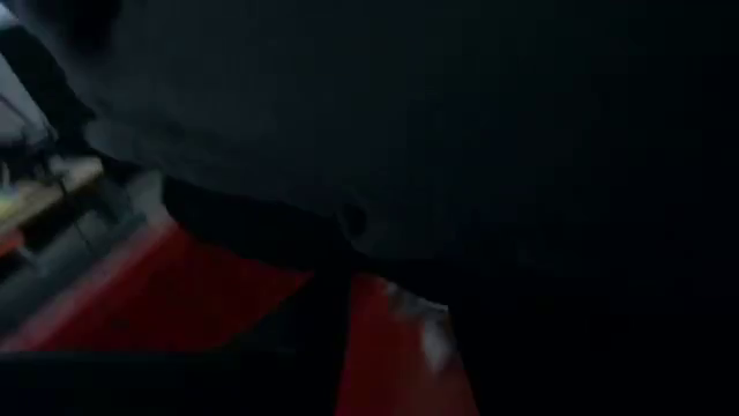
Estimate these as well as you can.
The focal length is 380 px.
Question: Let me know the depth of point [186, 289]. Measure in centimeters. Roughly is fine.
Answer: 24

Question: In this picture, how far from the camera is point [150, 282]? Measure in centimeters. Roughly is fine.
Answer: 24

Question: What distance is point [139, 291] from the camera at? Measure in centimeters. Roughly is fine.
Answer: 23

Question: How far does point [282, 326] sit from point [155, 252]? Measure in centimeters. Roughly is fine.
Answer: 22

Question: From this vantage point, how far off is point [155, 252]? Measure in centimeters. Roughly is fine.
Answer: 24

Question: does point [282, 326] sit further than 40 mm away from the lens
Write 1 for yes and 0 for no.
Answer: 1

